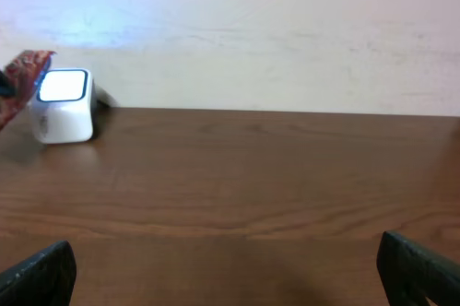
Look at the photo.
> Still short of the packet at (0, 102) after the jaws advance 10 cm straight ahead? Write 1 for yes and 0 for no.
1
> Could you work out how far sideways the hand must move to line up with the packet at (0, 102)? (Unit: cm)
26.7 to the left
